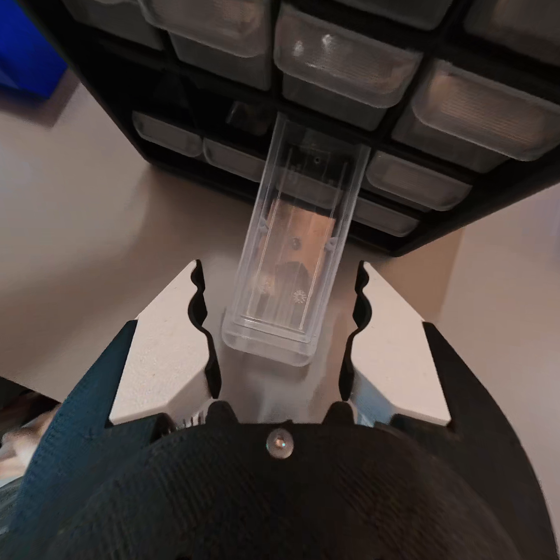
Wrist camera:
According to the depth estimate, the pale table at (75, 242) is 22.4 cm from the camera.
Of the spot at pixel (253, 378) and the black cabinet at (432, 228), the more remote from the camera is the spot at pixel (253, 378).
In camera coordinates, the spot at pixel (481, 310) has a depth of 22.6 cm.
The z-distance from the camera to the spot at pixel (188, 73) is 12.8 cm.
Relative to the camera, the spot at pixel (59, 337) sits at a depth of 21.1 cm.
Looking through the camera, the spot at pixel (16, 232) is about 22.4 cm away.
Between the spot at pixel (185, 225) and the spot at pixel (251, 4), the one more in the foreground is the spot at pixel (251, 4).
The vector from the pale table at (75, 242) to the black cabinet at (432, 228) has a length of 30.5 cm.
